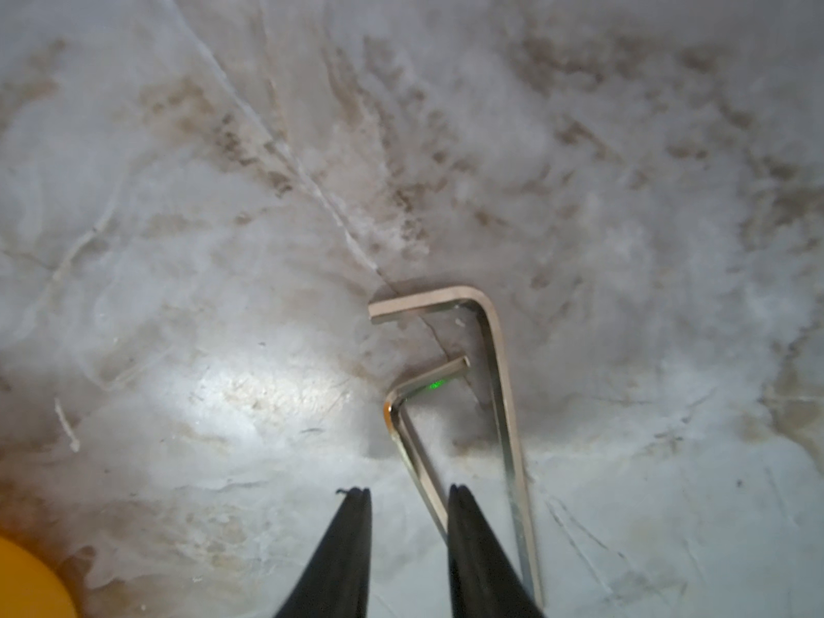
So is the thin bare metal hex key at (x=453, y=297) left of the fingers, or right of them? Right.
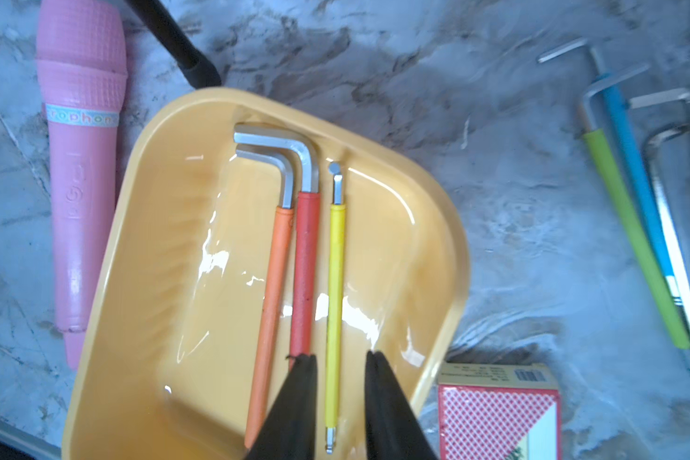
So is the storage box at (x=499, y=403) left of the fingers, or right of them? Right.
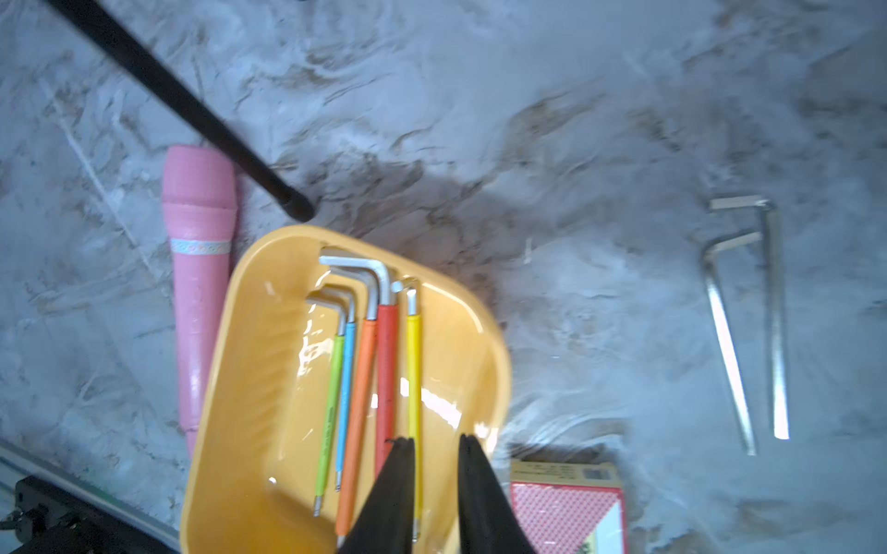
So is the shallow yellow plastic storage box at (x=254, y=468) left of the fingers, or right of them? Left.
